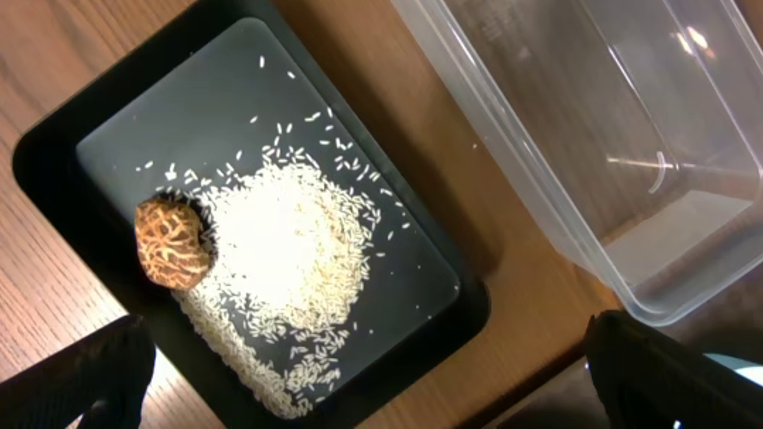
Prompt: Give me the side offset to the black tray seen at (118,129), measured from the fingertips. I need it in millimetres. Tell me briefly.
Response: Just about 173 mm left.

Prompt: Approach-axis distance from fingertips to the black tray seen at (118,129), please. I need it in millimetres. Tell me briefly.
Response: 222 mm along the approach axis.

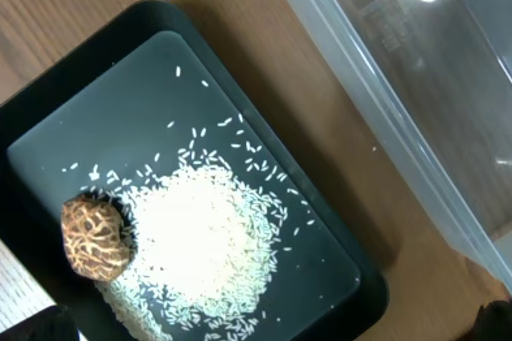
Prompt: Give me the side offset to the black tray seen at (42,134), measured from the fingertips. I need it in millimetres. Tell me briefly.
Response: Just about 175 mm left.

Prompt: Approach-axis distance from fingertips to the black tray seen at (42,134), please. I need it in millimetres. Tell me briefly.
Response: 222 mm along the approach axis.

